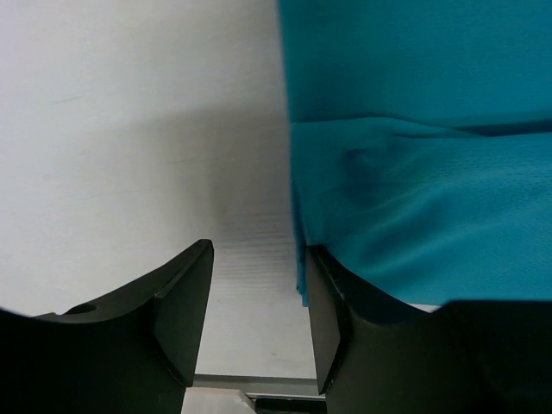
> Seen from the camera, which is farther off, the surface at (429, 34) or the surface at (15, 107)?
the surface at (15, 107)
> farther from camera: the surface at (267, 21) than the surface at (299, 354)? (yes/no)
no
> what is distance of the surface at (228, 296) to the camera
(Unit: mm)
196 mm
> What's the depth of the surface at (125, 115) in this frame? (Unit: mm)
117 mm
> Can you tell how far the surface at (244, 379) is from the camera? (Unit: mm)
299 mm
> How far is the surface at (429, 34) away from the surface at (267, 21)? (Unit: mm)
42 mm
